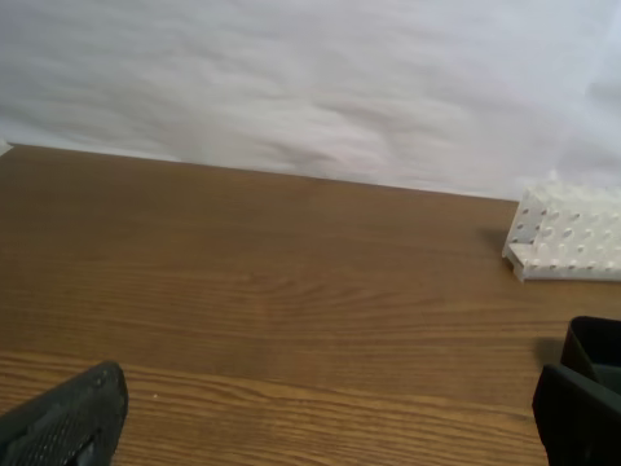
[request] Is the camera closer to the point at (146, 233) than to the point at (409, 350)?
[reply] No
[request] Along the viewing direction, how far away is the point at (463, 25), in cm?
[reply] 52.0 centimeters
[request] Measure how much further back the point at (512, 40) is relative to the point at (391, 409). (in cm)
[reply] 22.6 centimeters
